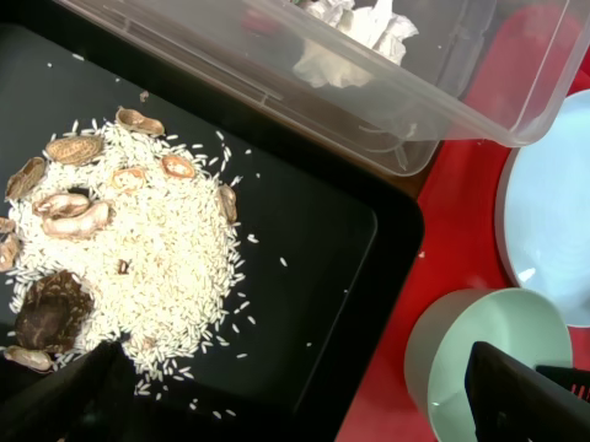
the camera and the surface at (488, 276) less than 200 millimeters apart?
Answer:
No
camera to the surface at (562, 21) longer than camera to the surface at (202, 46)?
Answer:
No
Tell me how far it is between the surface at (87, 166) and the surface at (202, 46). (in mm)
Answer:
My estimate is 92 millimeters.
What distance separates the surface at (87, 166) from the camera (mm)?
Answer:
Somewhere near 217 millimeters.
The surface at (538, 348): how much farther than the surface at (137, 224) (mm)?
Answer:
56 millimeters.
